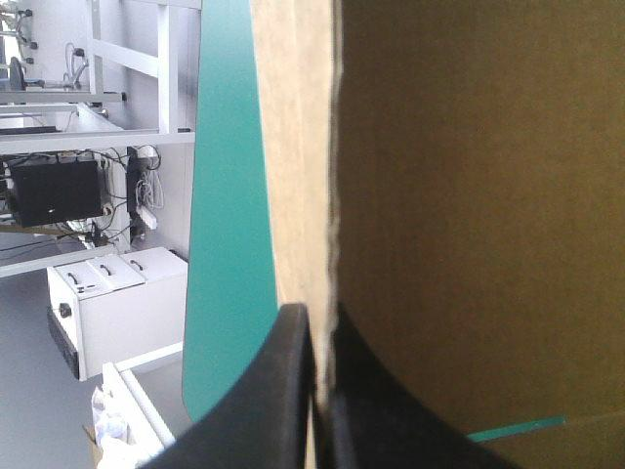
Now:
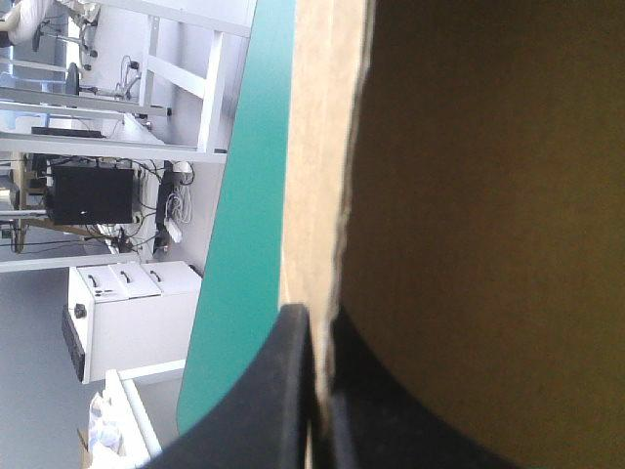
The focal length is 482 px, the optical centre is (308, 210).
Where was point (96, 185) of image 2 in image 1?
[59, 181]
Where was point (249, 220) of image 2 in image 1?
[229, 192]
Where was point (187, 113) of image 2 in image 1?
[144, 96]
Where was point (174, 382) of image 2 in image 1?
[173, 366]
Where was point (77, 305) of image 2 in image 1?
[61, 304]
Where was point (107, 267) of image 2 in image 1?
[85, 262]
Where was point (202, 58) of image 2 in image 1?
[150, 35]
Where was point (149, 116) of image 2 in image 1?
[104, 104]
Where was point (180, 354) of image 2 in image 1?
[174, 338]
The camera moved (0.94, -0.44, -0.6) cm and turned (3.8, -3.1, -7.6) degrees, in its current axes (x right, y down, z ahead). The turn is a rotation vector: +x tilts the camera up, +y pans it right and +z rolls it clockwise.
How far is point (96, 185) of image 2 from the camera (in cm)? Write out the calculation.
In image 1: (59, 181)
Lens distortion: small
With the camera's turn undone = (59, 181) rotated by (-3.8, 3.1, 7.6) degrees = (96, 183)
Disparity in y = 183 − 185 = -2 px, too small to triangulate
Depth ≈ 304.2 cm
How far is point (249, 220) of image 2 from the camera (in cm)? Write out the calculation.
In image 1: (229, 192)
Lens distortion: small
With the camera's turn undone = (229, 192) rotated by (-3.8, 3.1, 7.6) degrees = (256, 215)
Disparity in x = 256 − 249 = 7 px, too small to triangulate
Depth ≈ 53.2 cm
